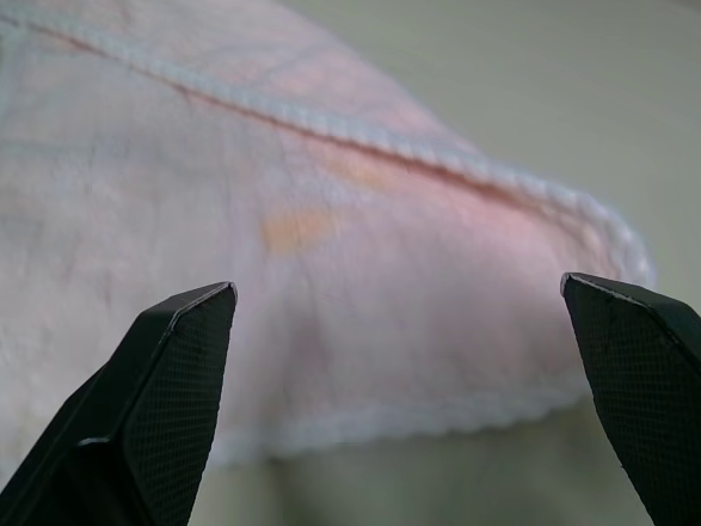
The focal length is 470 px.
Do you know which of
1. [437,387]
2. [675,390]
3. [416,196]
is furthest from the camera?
[416,196]

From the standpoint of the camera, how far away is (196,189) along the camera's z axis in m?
0.181

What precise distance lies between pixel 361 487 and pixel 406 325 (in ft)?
0.159

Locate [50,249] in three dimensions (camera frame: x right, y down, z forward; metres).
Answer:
(-0.102, -0.005, 0.159)

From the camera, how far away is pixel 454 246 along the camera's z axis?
0.168 metres

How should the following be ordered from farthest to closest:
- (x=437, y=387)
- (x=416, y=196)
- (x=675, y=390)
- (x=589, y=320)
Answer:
1. (x=416, y=196)
2. (x=437, y=387)
3. (x=589, y=320)
4. (x=675, y=390)

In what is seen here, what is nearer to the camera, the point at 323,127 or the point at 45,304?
the point at 45,304

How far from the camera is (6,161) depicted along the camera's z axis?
18.7cm

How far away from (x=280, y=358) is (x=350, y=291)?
1.26 inches

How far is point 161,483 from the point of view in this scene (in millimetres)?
65

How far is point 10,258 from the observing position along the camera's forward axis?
0.511ft

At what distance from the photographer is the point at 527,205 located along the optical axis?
184mm

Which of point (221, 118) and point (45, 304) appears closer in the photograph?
point (45, 304)

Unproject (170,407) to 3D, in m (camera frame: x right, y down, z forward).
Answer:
(-0.026, 0.021, 0.069)

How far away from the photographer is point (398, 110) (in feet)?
0.743

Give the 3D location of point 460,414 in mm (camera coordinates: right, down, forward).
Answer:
(30, 41, 127)

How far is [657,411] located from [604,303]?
22 millimetres

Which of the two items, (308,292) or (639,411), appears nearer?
(639,411)

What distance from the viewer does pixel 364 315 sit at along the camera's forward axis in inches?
5.76

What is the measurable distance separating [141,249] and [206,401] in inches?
3.71

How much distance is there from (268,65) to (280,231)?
12.3 centimetres

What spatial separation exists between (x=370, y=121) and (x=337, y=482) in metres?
0.157

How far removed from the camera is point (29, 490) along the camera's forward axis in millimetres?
51
